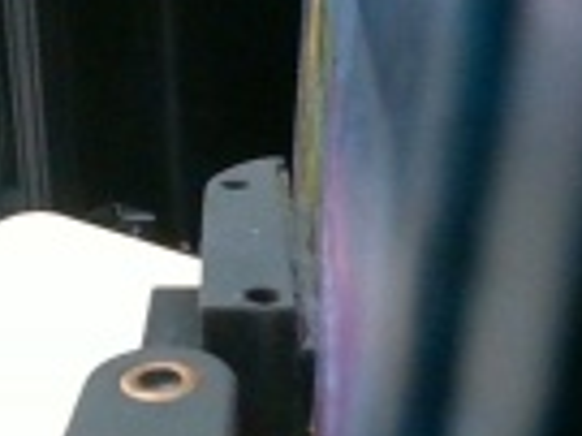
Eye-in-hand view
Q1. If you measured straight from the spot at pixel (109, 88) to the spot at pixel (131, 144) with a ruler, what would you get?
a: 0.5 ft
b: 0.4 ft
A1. b

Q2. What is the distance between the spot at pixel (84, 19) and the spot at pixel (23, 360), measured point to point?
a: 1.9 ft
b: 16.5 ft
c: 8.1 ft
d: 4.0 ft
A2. d

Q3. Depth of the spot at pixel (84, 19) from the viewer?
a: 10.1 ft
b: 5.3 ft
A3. b

